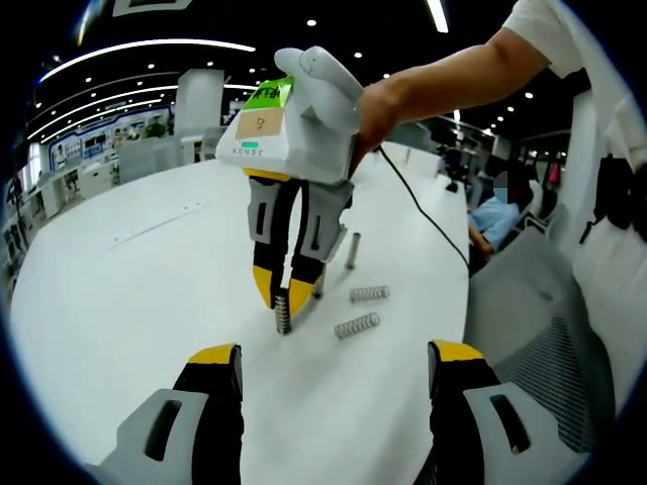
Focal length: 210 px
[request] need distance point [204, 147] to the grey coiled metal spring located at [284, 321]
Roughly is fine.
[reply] 122 in
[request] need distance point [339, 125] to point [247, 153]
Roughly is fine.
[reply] 2 in
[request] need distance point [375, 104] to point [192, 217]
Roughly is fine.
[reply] 17 in
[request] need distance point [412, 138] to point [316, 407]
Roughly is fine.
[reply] 235 in
